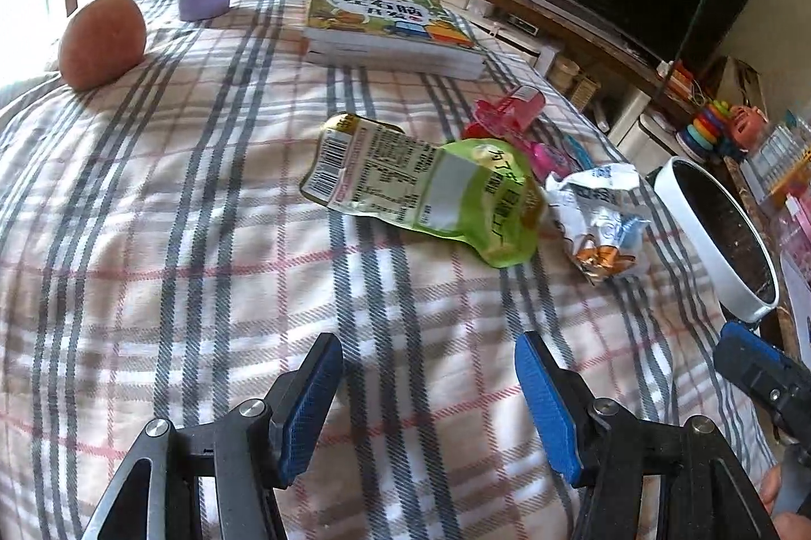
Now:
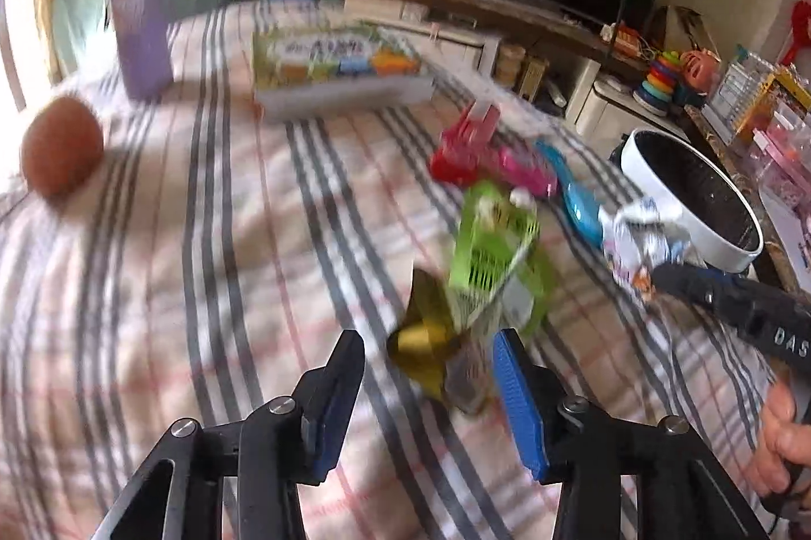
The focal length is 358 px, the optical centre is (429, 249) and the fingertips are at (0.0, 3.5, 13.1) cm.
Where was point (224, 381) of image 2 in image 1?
[195, 289]
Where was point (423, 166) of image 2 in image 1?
[456, 132]
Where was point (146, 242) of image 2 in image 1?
[158, 142]
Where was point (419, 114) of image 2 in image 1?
[463, 86]
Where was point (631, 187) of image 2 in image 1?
[661, 207]
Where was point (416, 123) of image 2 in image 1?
[458, 93]
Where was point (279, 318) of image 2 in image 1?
[270, 239]
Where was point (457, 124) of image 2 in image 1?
[499, 101]
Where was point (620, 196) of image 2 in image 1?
[649, 214]
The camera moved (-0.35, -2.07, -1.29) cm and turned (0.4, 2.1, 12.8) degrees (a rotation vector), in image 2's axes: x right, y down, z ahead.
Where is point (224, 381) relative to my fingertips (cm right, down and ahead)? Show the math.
Match in image 1: (195, 289)
Lens distortion: too large to triangulate
Depth ≈ 13.7 cm
Right of the camera ≈ -9.4 cm
Down from the camera ≈ 6.1 cm
Offset = (right, down, depth) - fingertips = (-9.4, 6.1, 13.7) - (0.0, 3.5, 13.1) = (-9.4, 2.6, 0.6) cm
Between the fingers? no
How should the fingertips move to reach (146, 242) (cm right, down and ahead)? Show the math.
Match in image 1: (158, 142)
Lens distortion: too large to triangulate
Depth ≈ 16.9 cm
Right of the camera ≈ -17.5 cm
Down from the camera ≈ -0.4 cm
Offset = (right, down, depth) - fingertips = (-17.5, -0.4, 16.9) - (0.0, 3.5, 13.1) = (-17.5, -3.9, 3.8) cm
Between the fingers? no
